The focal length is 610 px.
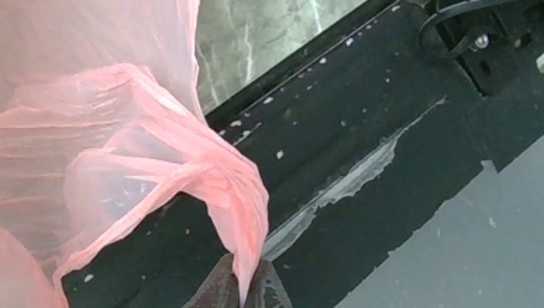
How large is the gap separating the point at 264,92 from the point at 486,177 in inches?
5.99

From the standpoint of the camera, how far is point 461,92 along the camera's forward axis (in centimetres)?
37.5

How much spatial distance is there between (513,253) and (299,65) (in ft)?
0.60

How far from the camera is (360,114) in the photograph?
35.2cm

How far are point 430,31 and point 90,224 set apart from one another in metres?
0.24

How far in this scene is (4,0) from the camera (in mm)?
273

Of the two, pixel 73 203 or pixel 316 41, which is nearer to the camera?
pixel 73 203

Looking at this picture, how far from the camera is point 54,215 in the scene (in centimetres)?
23.7

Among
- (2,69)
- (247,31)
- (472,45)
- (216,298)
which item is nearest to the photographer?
(216,298)

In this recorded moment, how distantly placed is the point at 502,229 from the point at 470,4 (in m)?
0.14

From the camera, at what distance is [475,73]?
37.3 centimetres

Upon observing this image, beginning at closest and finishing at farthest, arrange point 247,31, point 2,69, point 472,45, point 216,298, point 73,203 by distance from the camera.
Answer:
point 216,298 → point 73,203 → point 2,69 → point 247,31 → point 472,45

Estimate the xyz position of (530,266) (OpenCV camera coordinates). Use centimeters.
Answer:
(16.7, 7.3, 38.5)

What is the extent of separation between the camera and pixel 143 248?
304 mm

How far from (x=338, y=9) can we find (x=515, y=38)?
11.7 centimetres

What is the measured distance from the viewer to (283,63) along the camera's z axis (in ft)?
1.11

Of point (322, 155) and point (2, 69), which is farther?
point (322, 155)

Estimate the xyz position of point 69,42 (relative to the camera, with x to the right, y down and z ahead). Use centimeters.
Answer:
(-8.7, -4.7, 26.6)

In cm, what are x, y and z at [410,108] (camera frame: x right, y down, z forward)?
(8.3, -2.6, 36.4)

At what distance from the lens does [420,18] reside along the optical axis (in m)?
0.37

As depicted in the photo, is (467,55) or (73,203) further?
(467,55)

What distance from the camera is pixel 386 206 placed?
350mm

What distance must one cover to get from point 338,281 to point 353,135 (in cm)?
8.3
